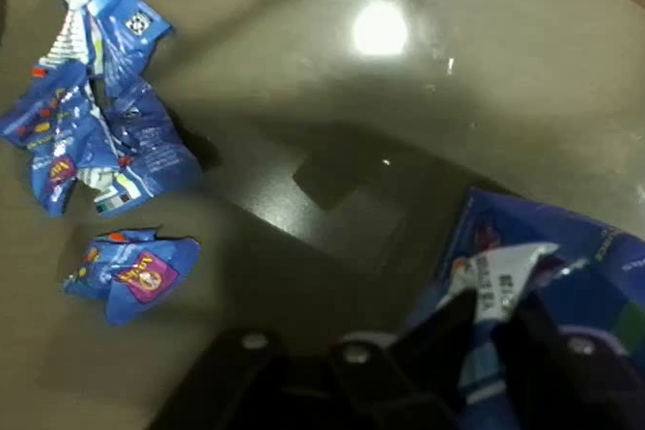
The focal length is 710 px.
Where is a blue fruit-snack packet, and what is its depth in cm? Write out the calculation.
Pixel: (137, 266)
Edges: (93, 240), (169, 293)
Size in the image = √((169 − 93)² + (293 − 240)²) = 93 px
Real size ≈ 5.0 cm
Distance = focal length × real size ÷ size in the image = 710 × 5.0 ÷ 93 = 38.2 cm
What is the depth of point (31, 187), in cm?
40.7
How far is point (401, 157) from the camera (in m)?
0.412
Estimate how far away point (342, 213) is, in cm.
41.9
